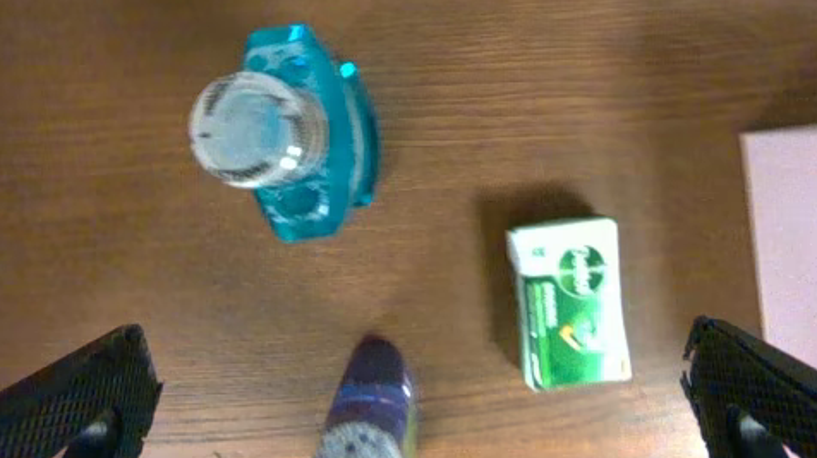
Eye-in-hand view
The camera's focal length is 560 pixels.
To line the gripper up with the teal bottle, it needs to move 35 mm to the left.
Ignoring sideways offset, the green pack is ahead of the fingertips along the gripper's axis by 159 mm.
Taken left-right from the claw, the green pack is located 77 mm to the right.
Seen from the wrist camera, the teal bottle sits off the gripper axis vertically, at 12 mm up.
